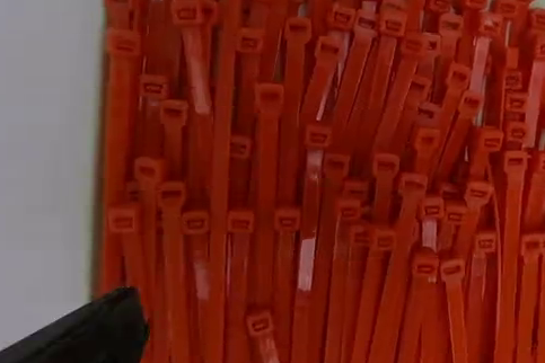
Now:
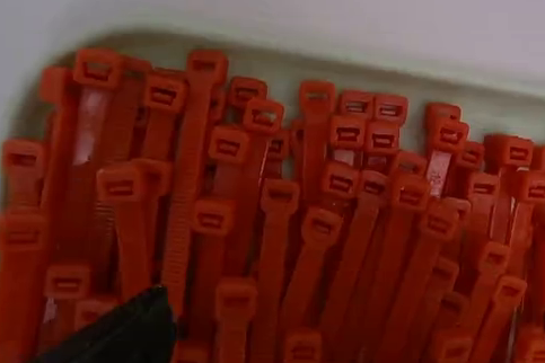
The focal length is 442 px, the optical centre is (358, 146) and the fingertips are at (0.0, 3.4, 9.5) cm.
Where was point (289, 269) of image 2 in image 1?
[306, 80]
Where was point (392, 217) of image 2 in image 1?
[380, 44]
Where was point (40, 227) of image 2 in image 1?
[135, 40]
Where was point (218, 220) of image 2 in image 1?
[254, 42]
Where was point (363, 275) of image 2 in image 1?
[361, 88]
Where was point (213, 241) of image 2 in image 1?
[251, 58]
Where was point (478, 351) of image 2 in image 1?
[448, 147]
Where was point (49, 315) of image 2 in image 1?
[141, 106]
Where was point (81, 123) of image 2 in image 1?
out of view
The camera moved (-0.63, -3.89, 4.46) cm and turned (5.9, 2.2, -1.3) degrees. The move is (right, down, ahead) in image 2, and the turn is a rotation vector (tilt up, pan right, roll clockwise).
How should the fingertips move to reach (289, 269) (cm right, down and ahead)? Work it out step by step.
Same point in image 1: (306, 80)
Lens distortion: small
Without the rotation = (306, 80) rotated by (-5.9, -2.2, 1.3) degrees = (290, 124)
Shift in y = 124 - 269 = -145 px
Pixels from centre = 124 - 146 = -22 px
Depth = (focal length * move down - pixels from centre * move ahead) / shift = (442 * (-3.89) - (-22) * 4.46) / (-145) = (-1719.38 - (-98.12)) / (-145) = -1621.26 / (-145) = 11.2 cm
Right of the camera = (x - centre x) * depth / focal length = (289 - 358) * 11.2 / 442 = -1.7 cm
Down from the camera = (y - centre y) * depth / focal length = (269 - 146) * 11.2 / 442 = 3.1 cm
From the fingertips = (right, down, depth) - fingertips = (-1.7, 3.1, 11.2) - (0.0, 3.4, 9.5) = (-1.7, -0.3, 1.7) cm
Would closing now pinch that exact spot? no
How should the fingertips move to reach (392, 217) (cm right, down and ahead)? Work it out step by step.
Same point in image 1: (380, 44)
Lens distortion: small
Without the rotation = (380, 44) rotated by (-5.9, -2.2, 1.3) degrees = (365, 91)
Shift in y = 91 - 217 = -126 px
Pixels from centre = 91 - 146 = -55 px
Depth = (focal length * move down - pixels from centre * move ahead) / shift = (442 * (-3.89) - (-55) * 4.46) / (-126) = (-1719.38 - (-245.3)) / (-126) = -1474.08 / (-126) = 11.7 cm
Right of the camera = (x - centre x) * depth / focal length = (392 - 358) * 11.7 / 442 = 0.9 cm
Down from the camera = (y - centre y) * depth / focal length = (217 - 146) * 11.7 / 442 = 1.9 cm
From the fingertips = (right, down, depth) - fingertips = (0.9, 1.9, 11.7) - (0.0, 3.4, 9.5) = (0.9, -1.5, 2.2) cm
Would closing now pinch that exact spot? no
